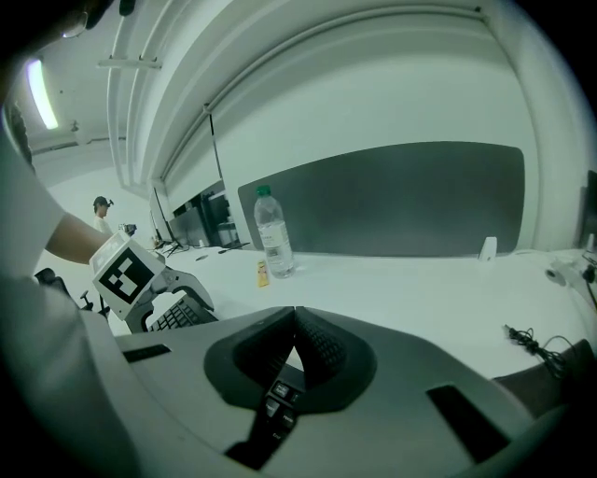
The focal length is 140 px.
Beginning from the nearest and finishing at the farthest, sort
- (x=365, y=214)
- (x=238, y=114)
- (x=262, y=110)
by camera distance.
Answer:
1. (x=365, y=214)
2. (x=262, y=110)
3. (x=238, y=114)

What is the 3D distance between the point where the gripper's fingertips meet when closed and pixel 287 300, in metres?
0.166

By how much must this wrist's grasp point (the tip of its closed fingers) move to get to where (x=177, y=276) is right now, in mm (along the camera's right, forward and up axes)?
(-182, 71, -10)

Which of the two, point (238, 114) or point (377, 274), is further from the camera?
point (238, 114)

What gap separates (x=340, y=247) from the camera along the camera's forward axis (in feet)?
1.163

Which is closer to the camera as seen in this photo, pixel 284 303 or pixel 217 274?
pixel 284 303

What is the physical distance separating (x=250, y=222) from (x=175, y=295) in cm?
33.9

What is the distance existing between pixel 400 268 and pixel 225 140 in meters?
1.124

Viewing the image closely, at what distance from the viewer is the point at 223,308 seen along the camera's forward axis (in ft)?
0.853

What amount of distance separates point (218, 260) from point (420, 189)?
68.4cm

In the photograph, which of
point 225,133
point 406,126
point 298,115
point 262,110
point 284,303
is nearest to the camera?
point 284,303

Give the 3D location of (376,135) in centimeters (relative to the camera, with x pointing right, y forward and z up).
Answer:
(28.7, 41.5, 37.2)

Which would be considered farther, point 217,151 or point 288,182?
point 217,151

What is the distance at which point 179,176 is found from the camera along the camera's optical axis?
129.6 centimetres

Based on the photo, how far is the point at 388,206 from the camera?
264 mm

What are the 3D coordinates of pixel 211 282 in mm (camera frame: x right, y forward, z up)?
(-263, 377, -138)

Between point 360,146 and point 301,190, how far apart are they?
34.0 cm

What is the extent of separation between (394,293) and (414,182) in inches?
8.45

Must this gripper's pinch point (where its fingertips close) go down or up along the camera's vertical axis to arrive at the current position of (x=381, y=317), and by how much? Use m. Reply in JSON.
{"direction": "down", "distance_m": 0.065}

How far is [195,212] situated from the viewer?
0.683 m

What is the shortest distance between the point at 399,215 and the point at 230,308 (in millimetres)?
403

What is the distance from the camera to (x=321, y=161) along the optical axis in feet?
0.981

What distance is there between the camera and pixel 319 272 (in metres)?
0.324

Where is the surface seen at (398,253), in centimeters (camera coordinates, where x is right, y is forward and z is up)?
(23.3, 28.7, -3.9)

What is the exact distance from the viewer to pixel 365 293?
0.226 m

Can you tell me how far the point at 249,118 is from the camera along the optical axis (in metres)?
0.631

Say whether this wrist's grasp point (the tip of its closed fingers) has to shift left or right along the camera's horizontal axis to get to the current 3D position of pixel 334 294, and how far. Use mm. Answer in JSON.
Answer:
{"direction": "right", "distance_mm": 73}
